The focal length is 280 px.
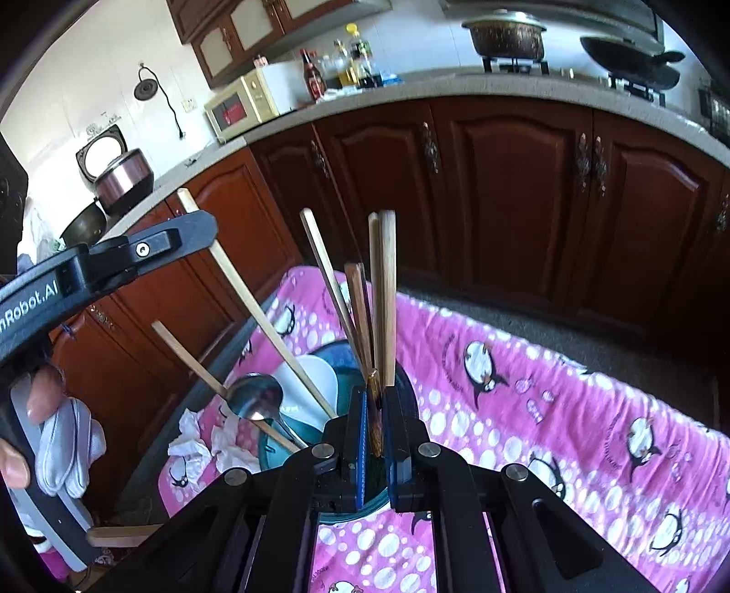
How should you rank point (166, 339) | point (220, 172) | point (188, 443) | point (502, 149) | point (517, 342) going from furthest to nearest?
1. point (220, 172)
2. point (502, 149)
3. point (188, 443)
4. point (517, 342)
5. point (166, 339)

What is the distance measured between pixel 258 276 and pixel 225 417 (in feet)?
3.220

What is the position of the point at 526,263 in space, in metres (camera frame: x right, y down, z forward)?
(0.479, -0.184, 0.739)

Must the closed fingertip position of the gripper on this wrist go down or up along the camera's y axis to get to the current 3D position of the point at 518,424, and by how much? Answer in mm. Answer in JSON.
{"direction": "down", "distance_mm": 59}

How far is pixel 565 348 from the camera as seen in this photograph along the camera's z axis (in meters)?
0.786

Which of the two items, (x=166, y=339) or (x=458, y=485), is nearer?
(x=458, y=485)

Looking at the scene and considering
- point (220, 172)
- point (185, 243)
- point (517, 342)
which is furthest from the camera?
point (220, 172)

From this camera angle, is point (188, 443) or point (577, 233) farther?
point (577, 233)

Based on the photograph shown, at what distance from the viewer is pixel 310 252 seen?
52.32 inches

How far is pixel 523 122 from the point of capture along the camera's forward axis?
44.3 cm

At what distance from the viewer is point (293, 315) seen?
395mm

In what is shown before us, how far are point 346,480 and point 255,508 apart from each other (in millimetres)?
28

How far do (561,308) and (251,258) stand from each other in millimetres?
1238

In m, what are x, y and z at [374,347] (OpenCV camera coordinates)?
(0.004, 0.013, 0.165)

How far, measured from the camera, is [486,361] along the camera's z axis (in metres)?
0.254

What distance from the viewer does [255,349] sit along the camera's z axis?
1.390ft

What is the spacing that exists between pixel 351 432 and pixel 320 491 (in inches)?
0.94

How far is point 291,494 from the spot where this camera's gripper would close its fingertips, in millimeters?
72

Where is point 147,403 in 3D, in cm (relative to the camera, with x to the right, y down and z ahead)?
(-92.8, 33.0, 88.3)

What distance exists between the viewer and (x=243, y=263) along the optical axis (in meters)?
1.124

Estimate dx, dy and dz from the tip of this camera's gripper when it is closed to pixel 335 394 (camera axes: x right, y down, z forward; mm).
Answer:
(-26, 19, 87)

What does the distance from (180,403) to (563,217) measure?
61.10 inches

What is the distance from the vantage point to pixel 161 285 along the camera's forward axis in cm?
83.6

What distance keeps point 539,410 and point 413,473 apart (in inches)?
8.26

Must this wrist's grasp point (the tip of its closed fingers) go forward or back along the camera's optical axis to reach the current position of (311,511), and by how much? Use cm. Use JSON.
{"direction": "back", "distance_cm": 7.1}

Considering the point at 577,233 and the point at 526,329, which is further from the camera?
the point at 526,329

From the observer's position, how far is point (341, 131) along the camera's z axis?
2.335 ft
